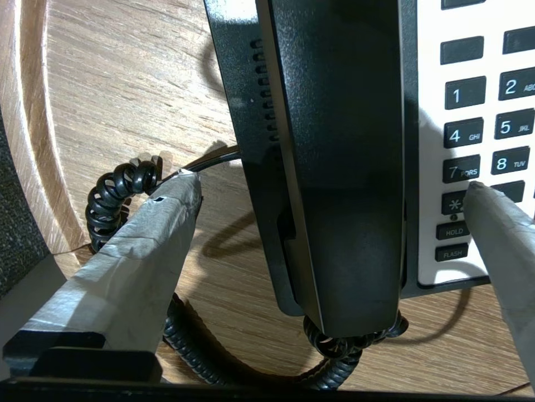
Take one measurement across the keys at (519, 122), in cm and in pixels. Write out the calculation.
Real size ≈ 1.5 cm
Edge pixels: (495, 127), (534, 120)
Size in pixels = √((534 − 495)² + (127 − 120)²) = 40 px
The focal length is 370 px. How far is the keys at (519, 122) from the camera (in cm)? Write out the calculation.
Depth = focal length × real size / size in pixels = 370 × 1.5 / 40 = 13.9 cm
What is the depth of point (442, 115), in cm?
13.5
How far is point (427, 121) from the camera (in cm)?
13.6
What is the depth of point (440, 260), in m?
0.16
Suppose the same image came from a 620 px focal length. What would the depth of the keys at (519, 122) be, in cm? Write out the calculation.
Depth = focal length × real size / size in pixels = 620 × 1.5 / 40 = 23.2 cm
